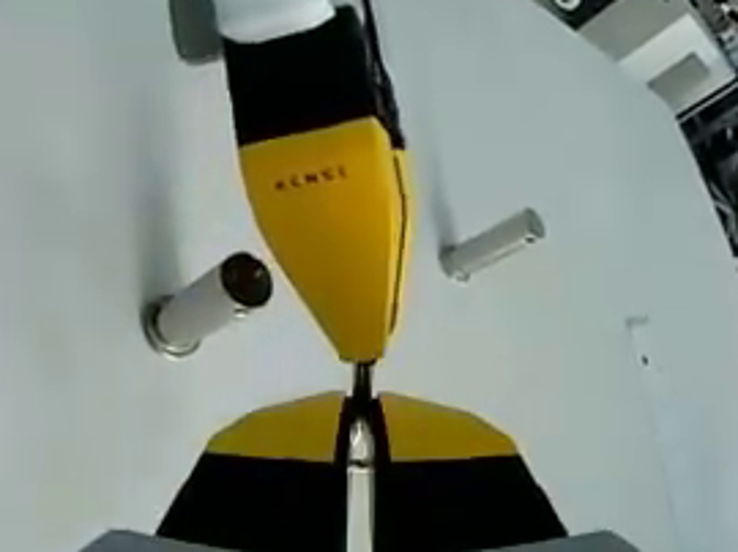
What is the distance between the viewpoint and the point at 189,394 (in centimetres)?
22.3

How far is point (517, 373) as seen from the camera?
0.368 m

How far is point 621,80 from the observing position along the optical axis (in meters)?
0.833

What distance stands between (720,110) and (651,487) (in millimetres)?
4943

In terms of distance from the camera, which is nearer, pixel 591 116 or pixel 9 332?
pixel 9 332

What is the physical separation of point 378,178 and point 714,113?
17.350ft

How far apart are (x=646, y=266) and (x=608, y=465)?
0.266m

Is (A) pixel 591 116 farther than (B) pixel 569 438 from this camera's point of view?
Yes

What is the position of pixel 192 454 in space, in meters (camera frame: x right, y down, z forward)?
(-0.067, 0.073, 0.215)

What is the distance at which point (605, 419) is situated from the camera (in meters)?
0.422

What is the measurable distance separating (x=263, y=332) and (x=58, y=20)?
0.587 feet

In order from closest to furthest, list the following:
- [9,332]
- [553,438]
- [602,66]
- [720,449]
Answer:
[9,332] → [553,438] → [720,449] → [602,66]

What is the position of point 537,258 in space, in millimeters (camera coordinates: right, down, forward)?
(129, -10, 435)

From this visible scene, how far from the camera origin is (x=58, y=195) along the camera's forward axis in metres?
0.210

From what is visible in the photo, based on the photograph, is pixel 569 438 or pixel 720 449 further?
pixel 720 449

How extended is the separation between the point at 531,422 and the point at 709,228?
27.47 inches

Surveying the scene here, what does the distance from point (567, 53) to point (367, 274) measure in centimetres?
70.3

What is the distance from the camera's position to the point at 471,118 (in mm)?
448

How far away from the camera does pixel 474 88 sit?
47.3 centimetres

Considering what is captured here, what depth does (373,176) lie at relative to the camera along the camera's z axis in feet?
0.326

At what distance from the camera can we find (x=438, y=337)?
0.331 meters

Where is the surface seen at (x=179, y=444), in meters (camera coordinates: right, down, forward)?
(-0.071, 0.068, 0.212)

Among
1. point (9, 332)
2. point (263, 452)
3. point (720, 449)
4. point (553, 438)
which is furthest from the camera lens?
point (720, 449)
